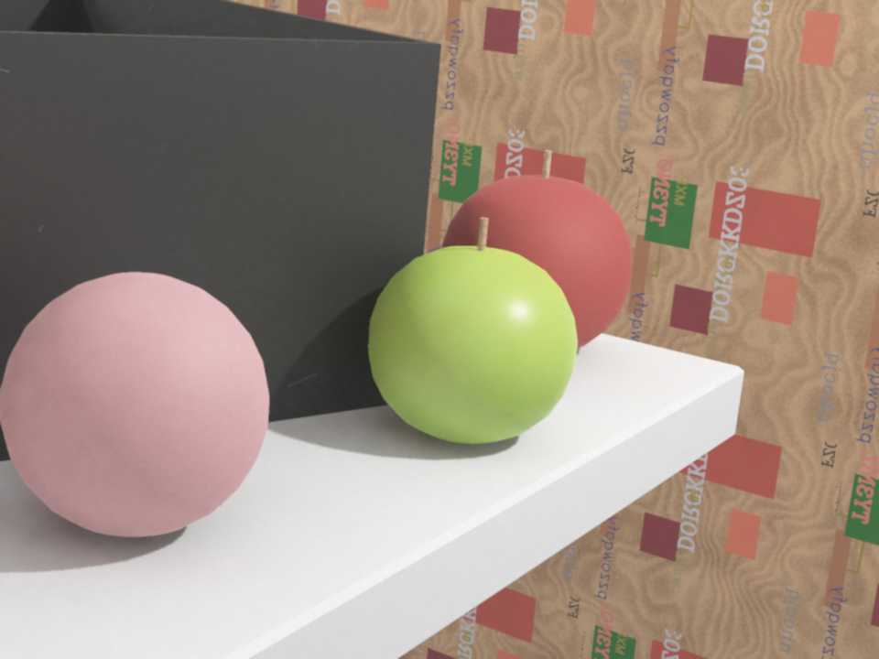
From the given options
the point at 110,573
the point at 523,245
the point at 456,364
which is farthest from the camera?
the point at 523,245

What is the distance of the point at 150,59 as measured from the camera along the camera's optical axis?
0.407 meters

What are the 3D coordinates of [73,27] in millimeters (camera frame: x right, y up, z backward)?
(-174, 144, -693)

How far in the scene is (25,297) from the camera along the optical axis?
405 millimetres

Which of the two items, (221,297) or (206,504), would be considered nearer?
(206,504)

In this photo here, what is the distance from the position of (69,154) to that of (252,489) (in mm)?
106

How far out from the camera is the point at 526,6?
3.217 ft

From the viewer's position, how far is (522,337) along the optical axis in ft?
1.413

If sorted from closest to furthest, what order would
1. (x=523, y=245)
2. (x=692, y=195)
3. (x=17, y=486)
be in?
(x=17, y=486) → (x=523, y=245) → (x=692, y=195)

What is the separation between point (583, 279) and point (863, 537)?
0.476 m

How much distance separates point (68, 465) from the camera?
0.342 meters

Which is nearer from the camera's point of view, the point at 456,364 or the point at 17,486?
the point at 17,486

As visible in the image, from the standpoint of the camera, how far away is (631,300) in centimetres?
98.0

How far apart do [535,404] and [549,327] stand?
2.4cm

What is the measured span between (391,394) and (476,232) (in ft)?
0.353

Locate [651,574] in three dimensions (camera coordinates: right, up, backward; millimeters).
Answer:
(147, -170, -1011)

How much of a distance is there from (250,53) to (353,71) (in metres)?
0.036

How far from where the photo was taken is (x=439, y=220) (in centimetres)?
105.0

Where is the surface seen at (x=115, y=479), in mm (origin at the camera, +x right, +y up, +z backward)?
(-76, -35, -341)

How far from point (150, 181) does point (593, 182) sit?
0.594 meters

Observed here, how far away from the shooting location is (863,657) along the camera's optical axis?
93.8 centimetres

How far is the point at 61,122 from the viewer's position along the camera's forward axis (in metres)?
0.397

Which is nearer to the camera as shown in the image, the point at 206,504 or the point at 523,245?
the point at 206,504
